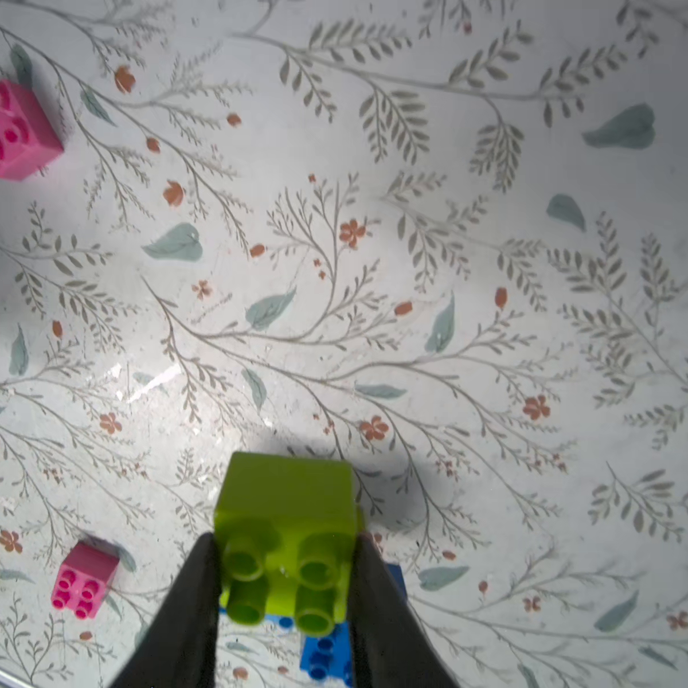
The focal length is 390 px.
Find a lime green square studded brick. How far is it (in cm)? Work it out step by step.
Location: (288, 517)
Endpoints: (214, 530), (353, 553)
Apparent size = sqrt((353 - 214)**2 + (553 - 530)**2) = 141 px
Actual size ~ 3.1 cm
Distance from the camera = focal length * actual size / apparent size = 390 * 3.1 / 141 = 8.6 cm
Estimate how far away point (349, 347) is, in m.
0.219
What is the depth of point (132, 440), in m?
0.245
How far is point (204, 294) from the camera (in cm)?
21.8
